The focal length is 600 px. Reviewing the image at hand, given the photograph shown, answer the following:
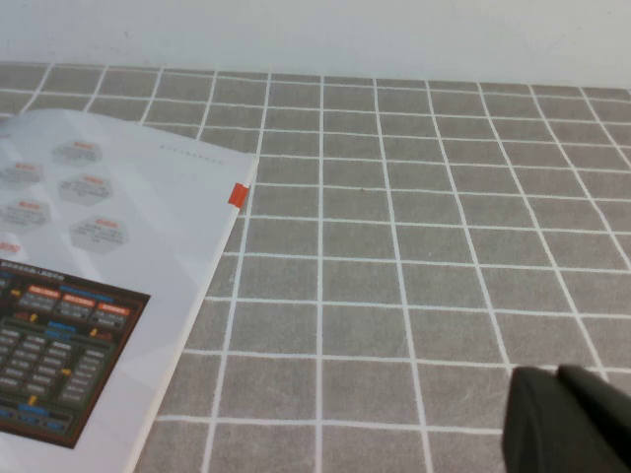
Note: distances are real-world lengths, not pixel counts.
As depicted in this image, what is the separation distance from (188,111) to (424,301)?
26.9 centimetres

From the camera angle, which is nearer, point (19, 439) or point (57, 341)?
point (19, 439)

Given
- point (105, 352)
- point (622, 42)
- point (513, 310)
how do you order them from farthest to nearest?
point (622, 42) > point (513, 310) > point (105, 352)

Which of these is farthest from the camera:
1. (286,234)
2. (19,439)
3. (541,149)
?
(541,149)

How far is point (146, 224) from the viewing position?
0.380 meters

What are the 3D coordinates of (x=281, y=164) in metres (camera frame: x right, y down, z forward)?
(-0.024, -0.065, 0.450)

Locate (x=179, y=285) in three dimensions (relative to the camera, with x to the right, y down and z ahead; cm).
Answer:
(-7.6, 2.0, 34.0)

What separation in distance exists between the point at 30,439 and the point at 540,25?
1.695ft

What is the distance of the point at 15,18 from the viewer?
1.742 feet

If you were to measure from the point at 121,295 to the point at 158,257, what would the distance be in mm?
38

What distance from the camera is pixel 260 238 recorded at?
38.0 cm

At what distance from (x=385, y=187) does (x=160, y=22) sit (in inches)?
10.41

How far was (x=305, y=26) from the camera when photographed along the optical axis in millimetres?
540

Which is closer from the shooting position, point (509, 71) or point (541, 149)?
point (541, 149)

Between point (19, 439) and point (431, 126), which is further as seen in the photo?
point (431, 126)

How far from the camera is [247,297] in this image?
1.113 ft

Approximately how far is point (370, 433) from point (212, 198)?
0.201 meters

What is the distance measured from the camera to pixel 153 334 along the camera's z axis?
0.310 m

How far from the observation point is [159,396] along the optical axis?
283 millimetres

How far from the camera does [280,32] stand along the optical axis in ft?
1.780

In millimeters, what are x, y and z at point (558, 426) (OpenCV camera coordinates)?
(37, 27, 91)

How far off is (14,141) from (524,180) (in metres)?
0.378

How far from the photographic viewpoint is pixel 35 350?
11.47 inches
